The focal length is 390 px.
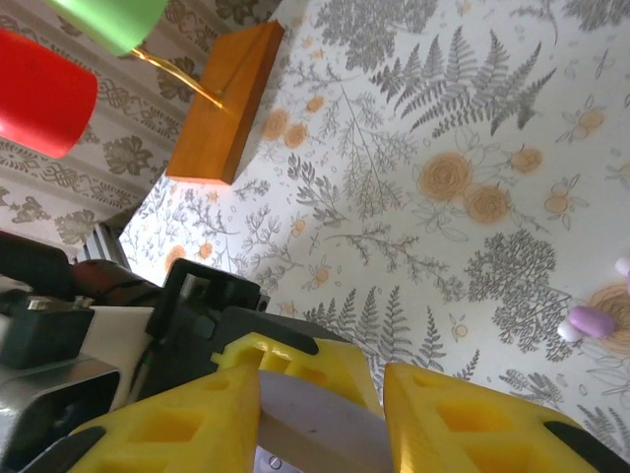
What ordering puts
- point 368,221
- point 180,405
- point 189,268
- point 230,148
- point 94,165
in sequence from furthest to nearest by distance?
point 94,165 → point 230,148 → point 368,221 → point 189,268 → point 180,405

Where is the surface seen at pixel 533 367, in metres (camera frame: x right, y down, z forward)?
(0.129, 0.079, 0.229)

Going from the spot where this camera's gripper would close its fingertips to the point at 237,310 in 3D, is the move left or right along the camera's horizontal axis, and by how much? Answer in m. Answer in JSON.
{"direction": "left", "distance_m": 0.031}

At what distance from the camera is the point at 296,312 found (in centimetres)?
34.1

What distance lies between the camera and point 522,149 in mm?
271

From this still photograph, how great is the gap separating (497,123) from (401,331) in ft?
0.561

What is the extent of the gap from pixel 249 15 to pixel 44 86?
0.372 m

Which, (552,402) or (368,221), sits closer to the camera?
(552,402)

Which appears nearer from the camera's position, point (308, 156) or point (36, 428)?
point (36, 428)

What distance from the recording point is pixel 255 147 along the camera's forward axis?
1.457 feet

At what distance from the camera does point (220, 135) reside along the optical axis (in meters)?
0.459

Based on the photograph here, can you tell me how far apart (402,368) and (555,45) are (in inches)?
11.81

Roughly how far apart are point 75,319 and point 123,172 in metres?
0.548

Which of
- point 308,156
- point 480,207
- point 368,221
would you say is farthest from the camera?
point 308,156

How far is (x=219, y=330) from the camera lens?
0.143 metres

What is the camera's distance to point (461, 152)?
0.973ft

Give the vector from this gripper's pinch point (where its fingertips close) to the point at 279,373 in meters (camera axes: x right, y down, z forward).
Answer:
(-0.013, 0.006, 0.022)

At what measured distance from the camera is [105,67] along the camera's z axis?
507mm

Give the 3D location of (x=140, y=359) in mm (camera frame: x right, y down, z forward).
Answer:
(-74, 51, 158)

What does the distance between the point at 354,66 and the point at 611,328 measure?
314 mm

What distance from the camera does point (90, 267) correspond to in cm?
21.6

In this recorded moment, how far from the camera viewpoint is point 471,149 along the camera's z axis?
29.3cm

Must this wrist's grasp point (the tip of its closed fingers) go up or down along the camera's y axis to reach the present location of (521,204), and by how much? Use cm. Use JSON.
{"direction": "up", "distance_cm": 5.7}

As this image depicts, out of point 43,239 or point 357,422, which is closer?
point 357,422

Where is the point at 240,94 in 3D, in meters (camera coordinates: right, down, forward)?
(-0.093, -0.171, 0.461)

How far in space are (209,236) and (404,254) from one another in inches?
9.52

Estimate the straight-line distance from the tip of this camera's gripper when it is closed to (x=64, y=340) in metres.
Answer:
0.080
